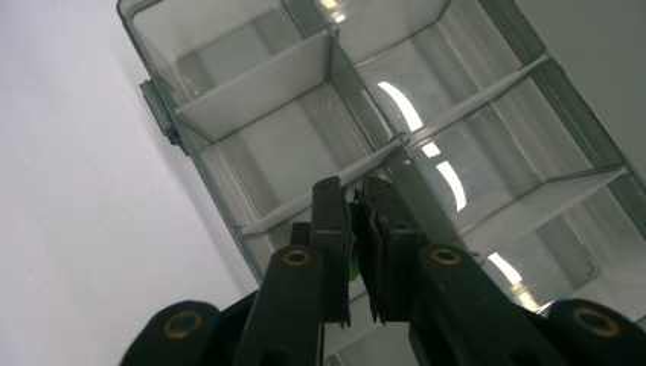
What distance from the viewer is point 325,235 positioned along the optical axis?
0.237 ft

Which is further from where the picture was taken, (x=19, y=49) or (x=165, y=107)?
(x=19, y=49)

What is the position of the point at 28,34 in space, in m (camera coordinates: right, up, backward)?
(-0.146, 0.074, -0.163)

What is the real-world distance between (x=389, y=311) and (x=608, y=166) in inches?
4.04

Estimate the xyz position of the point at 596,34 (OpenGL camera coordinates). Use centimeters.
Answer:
(13.6, 7.4, -16.3)

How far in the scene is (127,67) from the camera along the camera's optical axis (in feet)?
0.531

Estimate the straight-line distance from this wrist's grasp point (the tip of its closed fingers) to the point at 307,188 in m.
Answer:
0.045

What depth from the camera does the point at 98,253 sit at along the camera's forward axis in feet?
0.494

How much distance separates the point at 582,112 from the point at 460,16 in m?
0.077

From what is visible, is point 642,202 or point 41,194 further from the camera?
point 41,194

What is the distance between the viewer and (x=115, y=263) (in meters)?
0.150

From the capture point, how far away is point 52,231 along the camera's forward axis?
0.498 feet

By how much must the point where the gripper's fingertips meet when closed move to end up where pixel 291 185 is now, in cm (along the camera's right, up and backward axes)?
(-2.3, 0.5, -4.2)

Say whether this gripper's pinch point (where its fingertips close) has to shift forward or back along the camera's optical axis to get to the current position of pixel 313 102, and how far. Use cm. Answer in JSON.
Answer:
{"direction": "forward", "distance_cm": 4.6}

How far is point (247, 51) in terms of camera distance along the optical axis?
0.532ft

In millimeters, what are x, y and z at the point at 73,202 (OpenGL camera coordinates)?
(-116, -9, -153)

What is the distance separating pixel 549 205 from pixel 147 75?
0.185 metres

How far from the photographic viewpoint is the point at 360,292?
0.458ft

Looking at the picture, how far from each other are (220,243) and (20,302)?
9.2 cm

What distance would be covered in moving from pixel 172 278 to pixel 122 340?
0.034m

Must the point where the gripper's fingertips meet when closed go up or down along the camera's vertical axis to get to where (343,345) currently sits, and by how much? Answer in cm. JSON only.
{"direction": "down", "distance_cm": 6.2}

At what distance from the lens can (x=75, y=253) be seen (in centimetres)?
15.1

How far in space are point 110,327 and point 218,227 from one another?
0.064m

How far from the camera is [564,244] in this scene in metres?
0.152

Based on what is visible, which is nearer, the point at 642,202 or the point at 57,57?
the point at 642,202
